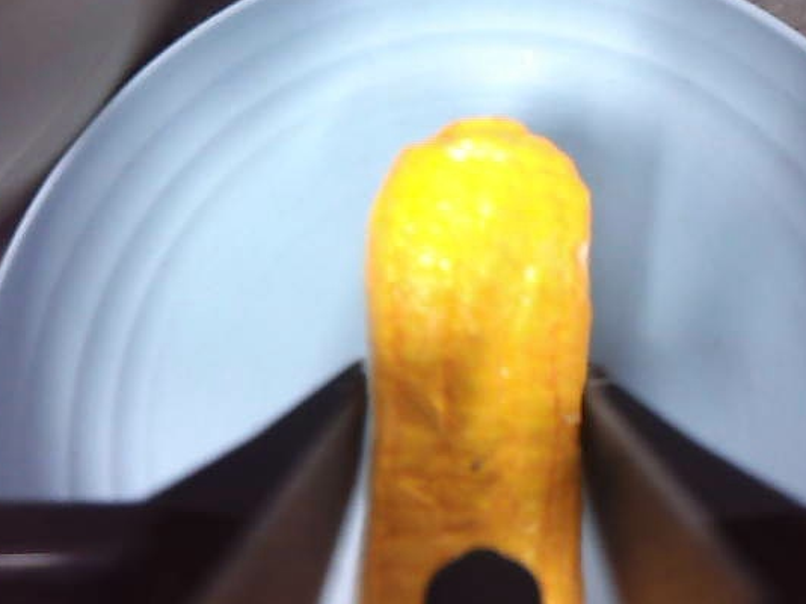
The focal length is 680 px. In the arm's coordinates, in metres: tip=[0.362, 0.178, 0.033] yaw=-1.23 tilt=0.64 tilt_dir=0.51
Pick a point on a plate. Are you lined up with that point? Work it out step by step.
Plate: at (177, 298)
Where the gripper would land if lowered vertically: (472, 375)
Error right in the image ~ -0.070 m
Error up in the image ~ 0.018 m
Image right, in the arm's axes = (cos(yaw), sin(yaw)) = (cos(-1.23), sin(-1.23)) = (0.334, -0.942)
Image up, in the arm's axes = (-sin(yaw), cos(yaw)) = (0.942, 0.334)
Move = error right * image right + error up * image up = -0.070 * (0.334, -0.942) + 0.018 * (0.942, 0.334) = (-0.006, 0.072) m
Goal = tip + move = (0.362, 0.178) + (-0.006, 0.072) = (0.356, 0.250) m
Length of the move = sqrt((-0.006)**2 + 0.072**2) = 0.072 m
Lined up (within 0.02 m)? 0.072 >= 0.02, so no
